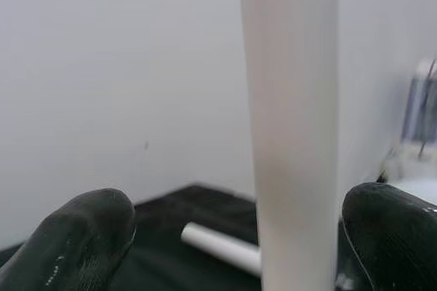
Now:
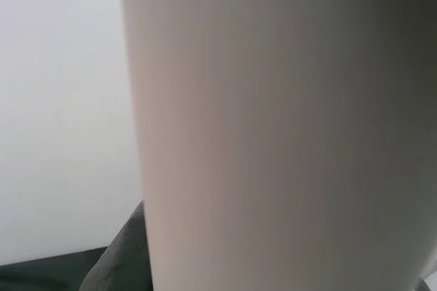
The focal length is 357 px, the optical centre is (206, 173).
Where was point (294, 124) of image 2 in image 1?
out of view
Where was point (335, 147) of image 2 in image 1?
out of view
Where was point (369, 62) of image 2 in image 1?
out of view
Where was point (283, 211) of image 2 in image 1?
out of view
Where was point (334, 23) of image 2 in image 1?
out of view
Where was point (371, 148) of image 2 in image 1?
out of view
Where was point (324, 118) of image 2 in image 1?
out of view
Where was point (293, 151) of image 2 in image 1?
out of view
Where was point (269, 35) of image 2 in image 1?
out of view
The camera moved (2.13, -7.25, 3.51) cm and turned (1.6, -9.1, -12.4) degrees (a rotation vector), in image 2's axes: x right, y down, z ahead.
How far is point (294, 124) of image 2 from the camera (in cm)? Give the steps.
Same point in image 1: out of view, so can't triangulate
Estimated depth ≈ 4.8 cm
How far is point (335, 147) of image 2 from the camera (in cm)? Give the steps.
Same point in image 1: out of view, so can't triangulate
Estimated depth ≈ 4.8 cm
